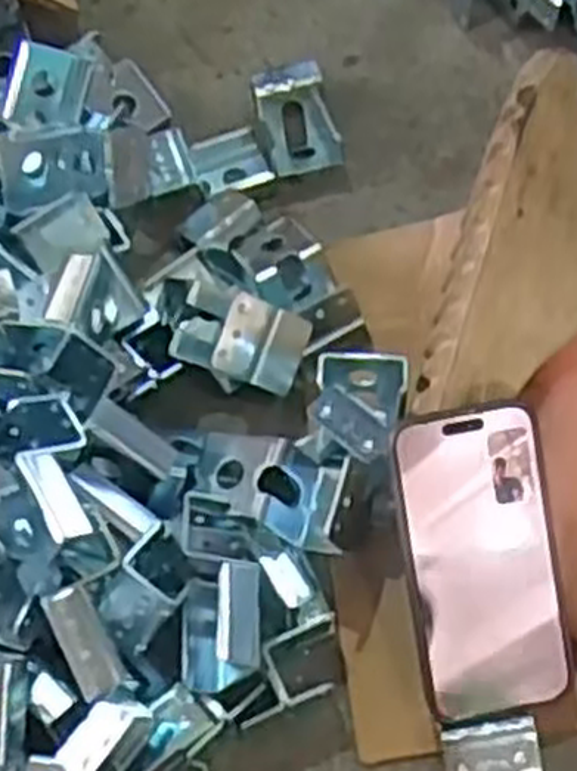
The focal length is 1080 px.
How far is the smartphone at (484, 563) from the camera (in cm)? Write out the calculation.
Opposite edges: (455, 412), (504, 712)
Physical span across the view ≈ 14.5 cm
Span in pixels = √((504 - 455)² + (712 - 412)²) = 304 px
Depth = focal length · physical span / span in pixels = 1080 · 14.5 / 304 = 51.5 cm
